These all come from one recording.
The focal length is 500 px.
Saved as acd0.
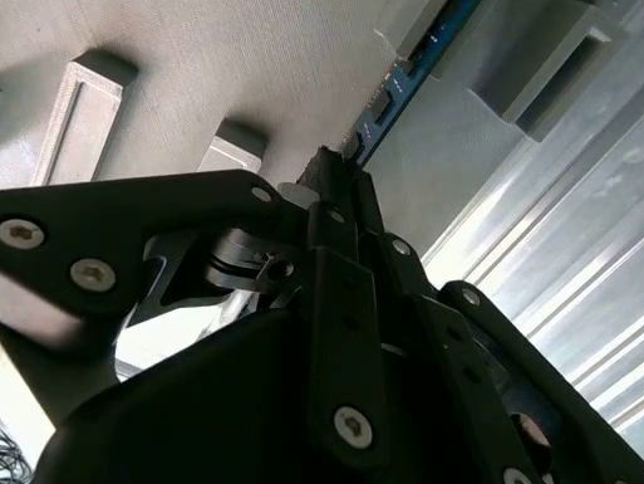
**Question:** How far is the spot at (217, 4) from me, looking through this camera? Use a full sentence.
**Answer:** Looking through the camera, the spot at (217, 4) is about 14.1 cm away.

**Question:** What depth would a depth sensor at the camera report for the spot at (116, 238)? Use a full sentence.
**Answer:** From the lens, the spot at (116, 238) is about 8.2 cm away.

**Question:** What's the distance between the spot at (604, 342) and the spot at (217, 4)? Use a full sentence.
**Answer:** The Euclidean distance from the spot at (604, 342) to the spot at (217, 4) measures 20.9 cm.

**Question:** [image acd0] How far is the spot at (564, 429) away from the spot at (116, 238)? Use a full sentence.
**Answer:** The 3D distance between the spot at (564, 429) and the spot at (116, 238) comes to 8.8 cm.

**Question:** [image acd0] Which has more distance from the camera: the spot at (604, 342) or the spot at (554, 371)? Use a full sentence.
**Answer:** For the spot at (554, 371) versus the spot at (604, 342), the deeper object is the spot at (604, 342).

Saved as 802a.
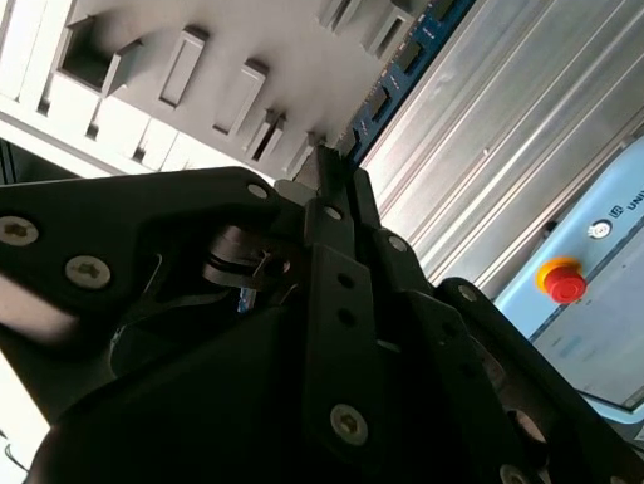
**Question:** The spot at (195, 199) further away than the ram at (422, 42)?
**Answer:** No

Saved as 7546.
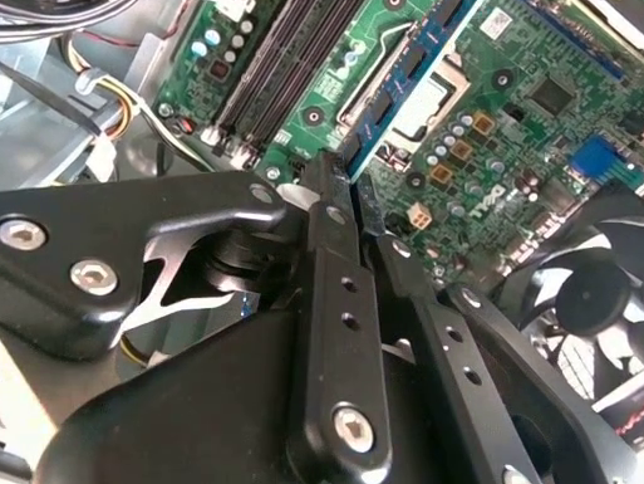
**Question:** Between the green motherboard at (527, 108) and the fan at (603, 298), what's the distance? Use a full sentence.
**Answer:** The straight-line distance between the green motherboard at (527, 108) and the fan at (603, 298) is 11.6 cm.

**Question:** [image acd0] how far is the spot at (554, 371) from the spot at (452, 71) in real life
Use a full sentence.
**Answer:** Taking depth into account, the spot at (452, 71) and the spot at (554, 371) are 9.2 cm apart.

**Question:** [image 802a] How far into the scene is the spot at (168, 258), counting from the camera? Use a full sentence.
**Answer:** The distance from the camera to the spot at (168, 258) is 10.3 cm.

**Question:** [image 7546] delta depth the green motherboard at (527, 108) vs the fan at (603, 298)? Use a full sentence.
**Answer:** The additional distance from the camera to the green motherboard at (527, 108), beyond the fan at (603, 298), is 5.8 cm.

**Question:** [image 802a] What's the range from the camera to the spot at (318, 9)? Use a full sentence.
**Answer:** The picture puts the spot at (318, 9) at a depth of 32.7 cm.

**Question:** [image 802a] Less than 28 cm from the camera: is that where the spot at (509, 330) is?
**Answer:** Yes

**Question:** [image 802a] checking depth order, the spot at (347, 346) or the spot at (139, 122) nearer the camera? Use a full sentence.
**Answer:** Looking at the spot at (347, 346) and the spot at (139, 122), what sits nearer the lens is the spot at (347, 346).

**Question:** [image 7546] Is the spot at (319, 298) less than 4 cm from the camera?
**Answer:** No

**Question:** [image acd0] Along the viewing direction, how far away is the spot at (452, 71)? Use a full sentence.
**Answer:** Looking through the camera, the spot at (452, 71) is about 15.3 cm away.

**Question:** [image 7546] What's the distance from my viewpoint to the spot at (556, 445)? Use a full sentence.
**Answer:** Judging by eye, the spot at (556, 445) is 9.6 cm from the camera.

